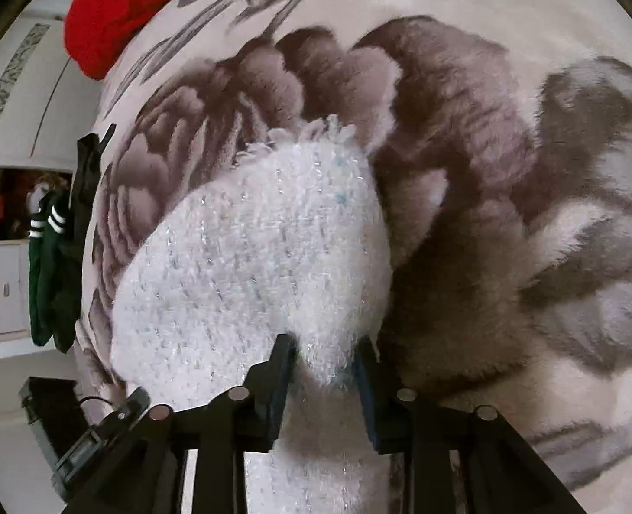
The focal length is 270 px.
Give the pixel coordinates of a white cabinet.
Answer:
(10, 284)

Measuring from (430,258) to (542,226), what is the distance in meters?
0.054

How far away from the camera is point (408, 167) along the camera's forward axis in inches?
4.27

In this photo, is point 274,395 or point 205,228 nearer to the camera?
point 274,395

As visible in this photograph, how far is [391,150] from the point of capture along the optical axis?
11.2 cm

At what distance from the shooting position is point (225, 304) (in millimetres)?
136

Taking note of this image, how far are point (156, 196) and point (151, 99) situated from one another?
0.150 metres

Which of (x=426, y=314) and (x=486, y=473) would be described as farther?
(x=426, y=314)

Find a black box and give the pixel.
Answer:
(52,406)

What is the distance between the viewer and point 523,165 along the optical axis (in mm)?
84

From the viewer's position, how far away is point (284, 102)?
0.141 meters

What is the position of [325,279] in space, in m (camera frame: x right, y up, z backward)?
(0.004, -0.010, -0.115)

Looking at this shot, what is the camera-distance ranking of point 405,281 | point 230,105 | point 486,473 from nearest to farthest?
point 486,473, point 405,281, point 230,105

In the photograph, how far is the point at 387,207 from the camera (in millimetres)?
114

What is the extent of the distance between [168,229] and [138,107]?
25.4cm

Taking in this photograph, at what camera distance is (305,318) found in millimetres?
114

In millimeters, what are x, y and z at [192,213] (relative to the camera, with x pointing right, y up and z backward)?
(-70, 25, -140)

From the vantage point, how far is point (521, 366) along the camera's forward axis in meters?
0.081

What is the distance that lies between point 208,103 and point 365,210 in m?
0.164
